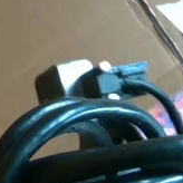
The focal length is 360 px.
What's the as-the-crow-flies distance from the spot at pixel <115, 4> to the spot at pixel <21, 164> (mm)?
roughly 678 mm
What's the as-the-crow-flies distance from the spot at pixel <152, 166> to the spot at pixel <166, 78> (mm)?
roughly 708 mm
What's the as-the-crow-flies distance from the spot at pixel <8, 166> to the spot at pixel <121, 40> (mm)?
roughly 688 mm
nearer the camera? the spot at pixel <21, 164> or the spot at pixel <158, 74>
Closer: the spot at pixel <21, 164>
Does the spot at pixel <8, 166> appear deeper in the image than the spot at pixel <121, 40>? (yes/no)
no
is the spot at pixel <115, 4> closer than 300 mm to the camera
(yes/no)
no
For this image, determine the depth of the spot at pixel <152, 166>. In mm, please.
Estimated at 88 mm.
